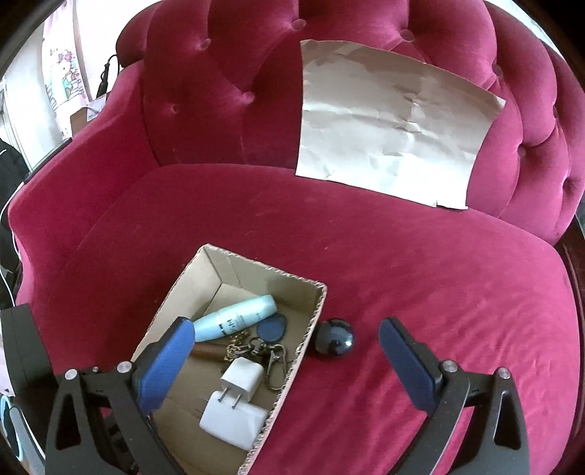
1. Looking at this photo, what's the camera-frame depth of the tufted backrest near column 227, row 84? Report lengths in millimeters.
315mm.
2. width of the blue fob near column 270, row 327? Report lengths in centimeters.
3.3cm.
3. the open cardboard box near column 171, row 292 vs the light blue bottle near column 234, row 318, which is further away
The light blue bottle.
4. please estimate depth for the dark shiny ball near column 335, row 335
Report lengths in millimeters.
175mm.
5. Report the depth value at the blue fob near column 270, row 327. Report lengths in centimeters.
20.9cm.
